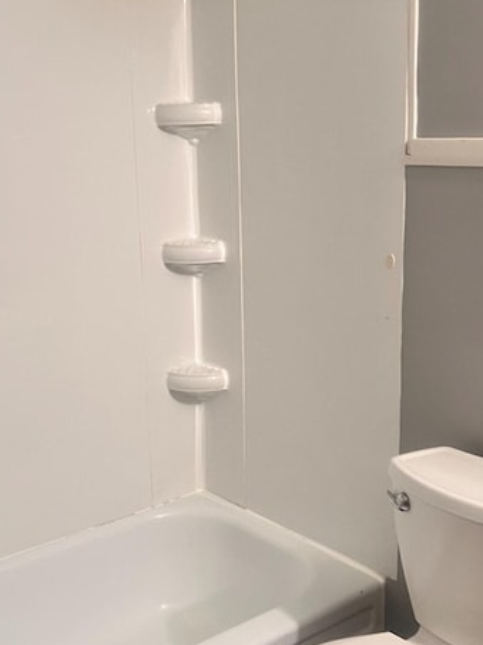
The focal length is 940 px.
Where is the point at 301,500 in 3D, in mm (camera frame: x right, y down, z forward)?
(146, 432, 2283)

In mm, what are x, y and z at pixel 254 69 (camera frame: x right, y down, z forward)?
(30, -586, 2189)

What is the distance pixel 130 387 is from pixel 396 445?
736 millimetres

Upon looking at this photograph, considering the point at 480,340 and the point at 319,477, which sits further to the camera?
the point at 319,477

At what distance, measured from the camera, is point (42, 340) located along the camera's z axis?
223 cm

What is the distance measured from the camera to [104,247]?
2303 mm

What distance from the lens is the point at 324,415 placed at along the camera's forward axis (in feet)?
7.16

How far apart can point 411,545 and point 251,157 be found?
3.23 feet

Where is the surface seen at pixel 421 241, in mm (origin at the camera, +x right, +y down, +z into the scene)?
(359, -161, 1885)

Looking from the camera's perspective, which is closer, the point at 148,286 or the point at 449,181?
the point at 449,181

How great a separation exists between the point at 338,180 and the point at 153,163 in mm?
551

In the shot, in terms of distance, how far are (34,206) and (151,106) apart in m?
0.41

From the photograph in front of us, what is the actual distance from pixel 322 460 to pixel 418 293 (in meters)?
0.51

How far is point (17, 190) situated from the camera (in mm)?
2137

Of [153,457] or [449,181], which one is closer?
[449,181]

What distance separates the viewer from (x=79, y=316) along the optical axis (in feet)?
7.49

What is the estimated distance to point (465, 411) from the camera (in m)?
1.87

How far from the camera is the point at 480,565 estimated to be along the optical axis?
166 cm

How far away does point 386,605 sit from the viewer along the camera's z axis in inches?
82.8

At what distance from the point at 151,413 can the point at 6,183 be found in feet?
2.34

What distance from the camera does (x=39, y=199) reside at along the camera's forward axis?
2.17 meters
